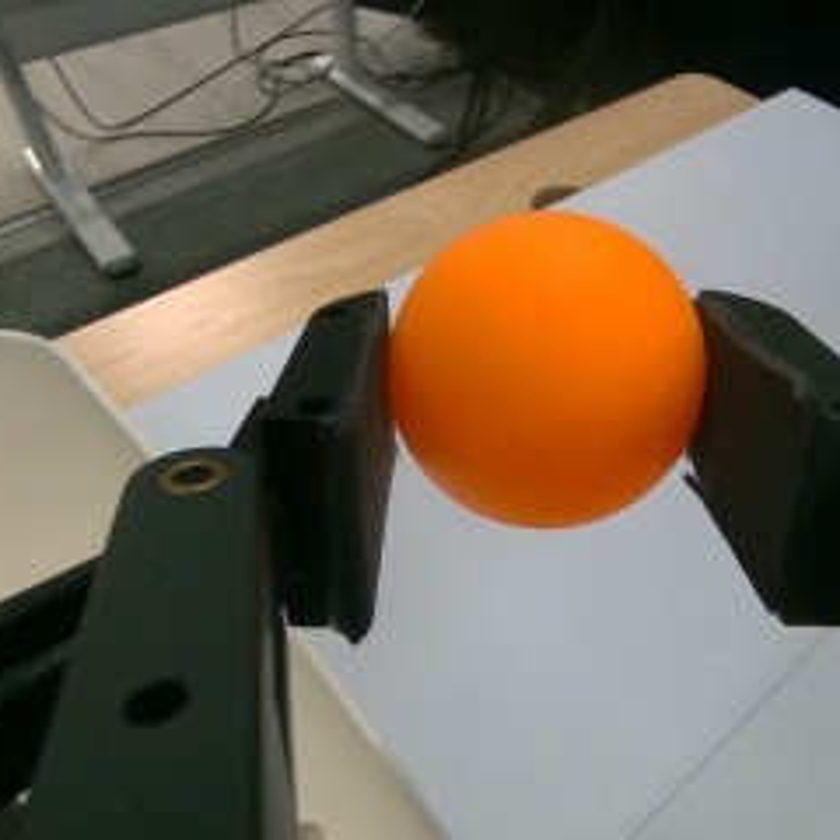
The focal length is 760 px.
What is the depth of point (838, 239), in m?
0.504
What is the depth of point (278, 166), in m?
1.797
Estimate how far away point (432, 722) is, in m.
0.287
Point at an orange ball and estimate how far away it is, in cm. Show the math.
Location: (547, 341)
Endpoints: (390, 369), (705, 369)
Apparent size = 705 - 390 = 315 px
Actual size: about 4.2 cm
Distance = focal length * actual size / apparent size = 760 * 4.2 / 315 = 10.1 cm
